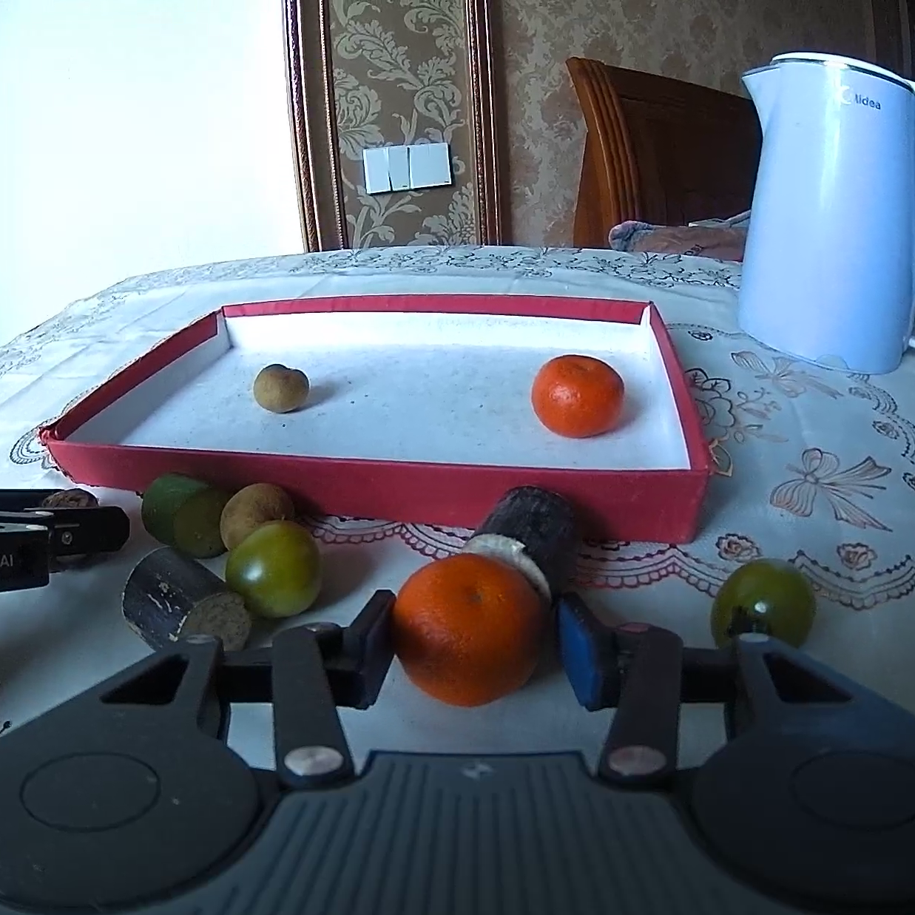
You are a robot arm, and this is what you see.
Operator: Is the pixel column number of the white kettle higher than that of the image's centre column?
Robot: yes
Operator: If this photo were printed on thin paper and viewed through the back against a light, would the white kettle appear to the right or left of the orange seen at <469, 619>?
Robot: left
Operator: If an editor dragged the two together until they overlapped, respecting occlusion by depth, which of the orange seen at <469, 619> or the white kettle would get covered?
Robot: the white kettle
Operator: If the green tomato seen at <271, 569> is struck on the side facing toward the orange seen at <469, 619>, which way does it get knocked from the camera's view, left or right?
Robot: left
Operator: Suppose the green tomato seen at <271, 569> gets flicked horizontally so it crosses the whole picture before leaving. Does it go left or right?
Robot: right
